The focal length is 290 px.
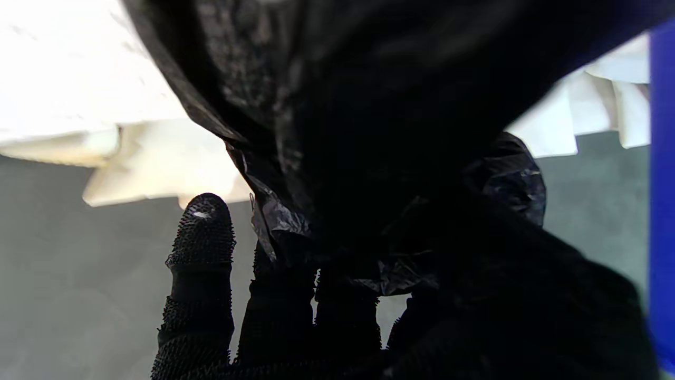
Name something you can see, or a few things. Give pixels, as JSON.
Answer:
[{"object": "bin", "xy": [661, 184]}]

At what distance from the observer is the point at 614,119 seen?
60.7 cm

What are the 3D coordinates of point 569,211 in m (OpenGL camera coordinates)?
(0.478, -0.035, -0.572)

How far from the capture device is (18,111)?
24.5 centimetres

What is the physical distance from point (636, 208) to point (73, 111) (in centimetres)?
94.7

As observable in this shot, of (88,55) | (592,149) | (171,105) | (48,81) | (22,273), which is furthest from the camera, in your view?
(592,149)

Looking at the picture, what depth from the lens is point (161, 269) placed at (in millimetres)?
408

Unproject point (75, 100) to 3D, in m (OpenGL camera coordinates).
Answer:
(-0.222, 0.081, -0.248)

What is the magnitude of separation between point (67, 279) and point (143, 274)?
9.0 centimetres

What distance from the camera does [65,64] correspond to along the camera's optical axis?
18.8cm

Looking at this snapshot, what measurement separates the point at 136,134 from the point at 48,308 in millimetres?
254

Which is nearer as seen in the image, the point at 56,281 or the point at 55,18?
the point at 55,18

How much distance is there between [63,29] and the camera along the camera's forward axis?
0.154 meters

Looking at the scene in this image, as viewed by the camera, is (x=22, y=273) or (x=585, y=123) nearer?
(x=22, y=273)

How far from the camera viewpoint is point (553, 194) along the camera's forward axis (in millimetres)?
571

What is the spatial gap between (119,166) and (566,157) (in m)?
0.796

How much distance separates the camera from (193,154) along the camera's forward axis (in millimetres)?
438

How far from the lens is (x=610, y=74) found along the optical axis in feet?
1.974
